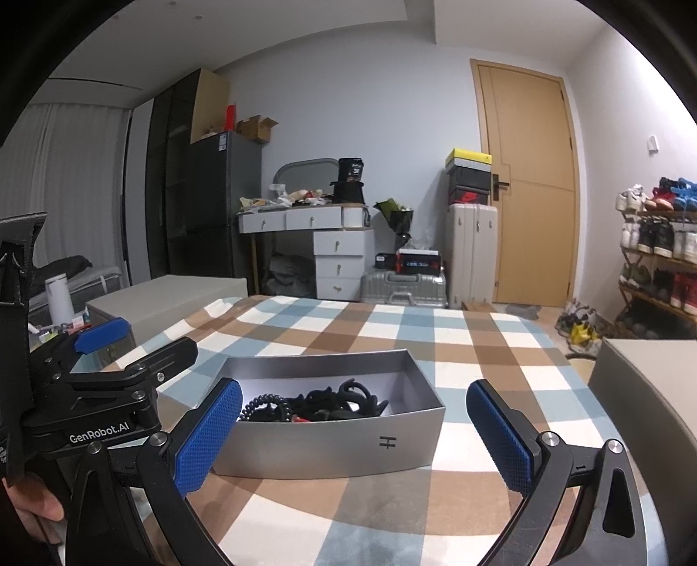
Question: Which one's nearer, the open grey box at column 330, row 440 or the point at column 147, row 300? Tell me briefly.
Answer: The open grey box at column 330, row 440, it seems.

Question: How distant is the open grey box at column 330, row 440 from the point at column 306, row 262 (m)? Answer in a sentence.
Answer: It comes to 1.97 m.

Question: Tell me the distance from the viewpoint to the point at column 307, row 117. (Unit: m) Tell me briefly.
Answer: Approximately 1.87 m.

Question: Is it more than 4 m from the camera to the point at column 372, row 194? Reply YES or NO.
Answer: NO.

Question: Tell me the distance from the camera to the point at column 521, row 237. (Unit: m) Tell me briefly.
Answer: 1.78 m or so.

Question: Given 5 m, is the point at column 306, row 262 nearer the camera than that? Reply YES or NO.
Answer: YES.

